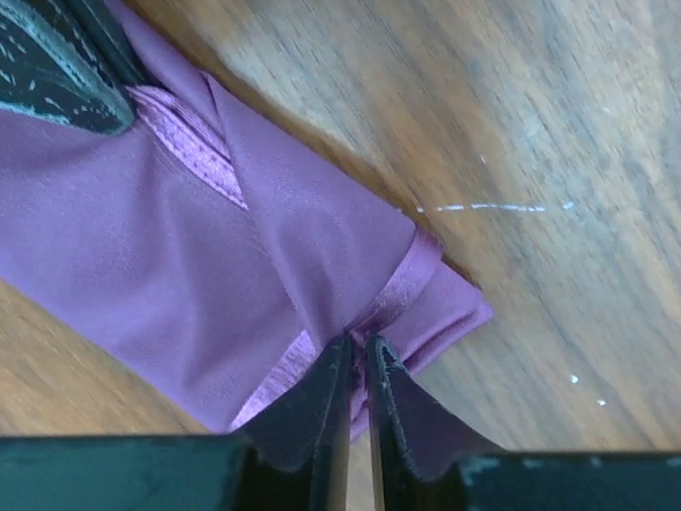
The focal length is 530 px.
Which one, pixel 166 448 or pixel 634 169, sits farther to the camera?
pixel 634 169

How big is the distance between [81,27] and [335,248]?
0.07 metres

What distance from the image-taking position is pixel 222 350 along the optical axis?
0.484ft

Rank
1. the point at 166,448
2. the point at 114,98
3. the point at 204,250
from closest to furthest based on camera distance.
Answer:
the point at 166,448 → the point at 114,98 → the point at 204,250

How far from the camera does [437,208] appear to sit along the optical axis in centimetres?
13.9

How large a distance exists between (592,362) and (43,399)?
0.18 m

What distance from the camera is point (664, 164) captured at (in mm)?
126

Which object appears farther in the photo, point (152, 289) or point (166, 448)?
point (152, 289)

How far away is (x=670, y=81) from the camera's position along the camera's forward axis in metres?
0.12

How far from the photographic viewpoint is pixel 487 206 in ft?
0.45

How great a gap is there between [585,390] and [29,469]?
0.498 feet

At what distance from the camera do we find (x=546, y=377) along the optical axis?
0.15 m

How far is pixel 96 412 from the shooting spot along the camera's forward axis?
181 mm

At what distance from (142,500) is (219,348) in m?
0.12

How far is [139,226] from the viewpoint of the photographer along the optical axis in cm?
13.9

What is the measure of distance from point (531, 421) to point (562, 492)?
139 mm

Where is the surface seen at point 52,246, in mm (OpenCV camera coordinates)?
(-77, -2, 144)

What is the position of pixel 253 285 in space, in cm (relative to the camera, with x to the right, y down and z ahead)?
(-2.3, 0.8, 14.4)

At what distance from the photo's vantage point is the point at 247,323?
146 mm

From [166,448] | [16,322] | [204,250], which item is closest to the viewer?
[166,448]

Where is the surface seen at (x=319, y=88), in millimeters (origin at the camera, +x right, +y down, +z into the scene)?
(-5, -41, 133)

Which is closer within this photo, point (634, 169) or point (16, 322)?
point (634, 169)

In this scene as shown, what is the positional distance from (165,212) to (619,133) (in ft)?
0.37
